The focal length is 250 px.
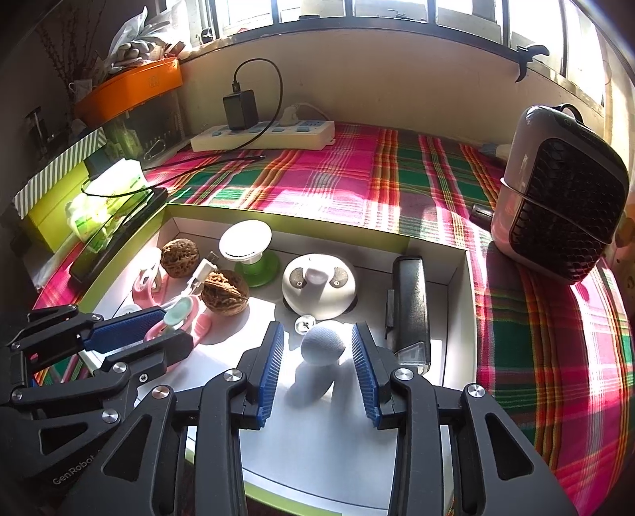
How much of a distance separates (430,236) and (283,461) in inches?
7.50

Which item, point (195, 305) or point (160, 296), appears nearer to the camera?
point (195, 305)

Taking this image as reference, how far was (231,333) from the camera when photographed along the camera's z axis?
0.14 m

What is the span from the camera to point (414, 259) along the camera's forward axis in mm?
133

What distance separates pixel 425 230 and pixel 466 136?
306mm

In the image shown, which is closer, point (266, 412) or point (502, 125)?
point (266, 412)

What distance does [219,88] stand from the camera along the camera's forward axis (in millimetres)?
406

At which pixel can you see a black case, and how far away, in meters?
[409,302], 0.115 meters

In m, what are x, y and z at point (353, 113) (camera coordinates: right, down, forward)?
(0.067, -0.266, 0.394)

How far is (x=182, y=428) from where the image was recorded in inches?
2.31

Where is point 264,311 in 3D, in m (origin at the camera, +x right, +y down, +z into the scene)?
(-0.033, 0.033, 0.148)

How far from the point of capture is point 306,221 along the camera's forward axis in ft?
0.51

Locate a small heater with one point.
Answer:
(564, 210)

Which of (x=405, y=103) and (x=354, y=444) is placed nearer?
(x=354, y=444)

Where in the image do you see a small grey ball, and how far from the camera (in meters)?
[323,344], 0.109 meters

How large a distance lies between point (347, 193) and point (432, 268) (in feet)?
0.40

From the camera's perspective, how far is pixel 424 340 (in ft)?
0.33

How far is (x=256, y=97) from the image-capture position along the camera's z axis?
16.06 inches

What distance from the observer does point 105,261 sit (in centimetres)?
19.0

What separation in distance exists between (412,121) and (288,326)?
41.1 cm
